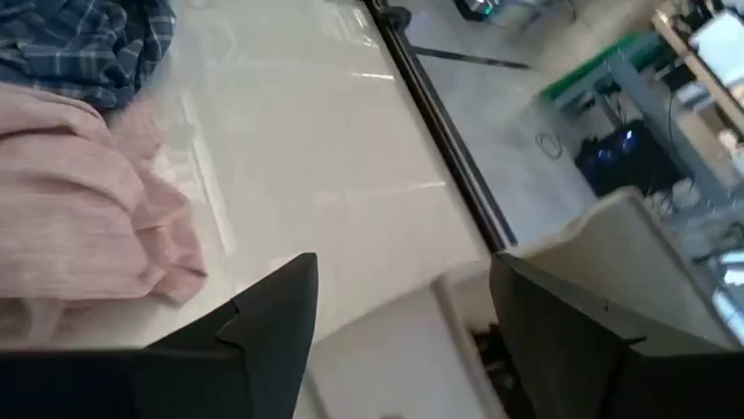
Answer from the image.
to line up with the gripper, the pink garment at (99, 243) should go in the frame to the right.
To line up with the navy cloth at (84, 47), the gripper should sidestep left.
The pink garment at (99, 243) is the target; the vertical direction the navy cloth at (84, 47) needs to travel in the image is down.
